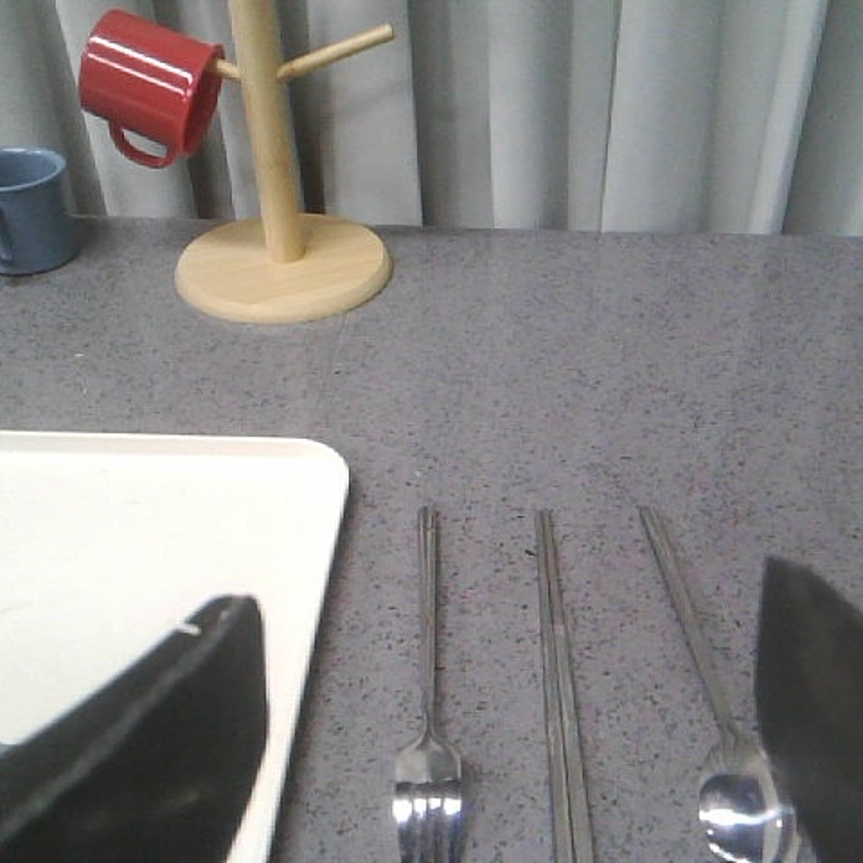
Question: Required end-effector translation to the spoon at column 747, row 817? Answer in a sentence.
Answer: In gripper coordinates, the offset from the fingertips to the spoon at column 747, row 817 is 8.5 cm right, 18.1 cm down and 15.4 cm forward.

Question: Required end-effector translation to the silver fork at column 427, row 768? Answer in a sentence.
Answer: In gripper coordinates, the offset from the fingertips to the silver fork at column 427, row 768 is 3.2 cm left, 17.4 cm down and 17.0 cm forward.

